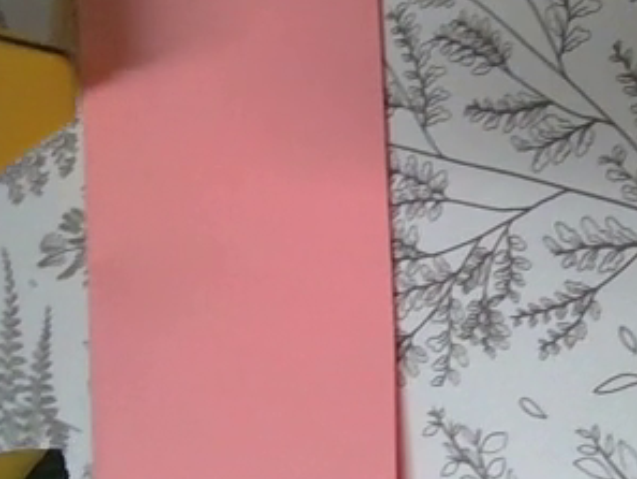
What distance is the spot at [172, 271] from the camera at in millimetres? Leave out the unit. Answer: 220
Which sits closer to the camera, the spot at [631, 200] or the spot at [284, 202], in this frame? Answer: spot at [631, 200]
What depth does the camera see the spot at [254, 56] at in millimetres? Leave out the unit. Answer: 196
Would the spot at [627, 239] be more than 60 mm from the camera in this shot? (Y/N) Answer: Y
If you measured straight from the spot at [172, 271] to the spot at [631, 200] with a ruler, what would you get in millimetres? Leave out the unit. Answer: 120
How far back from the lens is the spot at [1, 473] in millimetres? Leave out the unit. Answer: 86
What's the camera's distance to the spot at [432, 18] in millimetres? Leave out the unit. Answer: 165
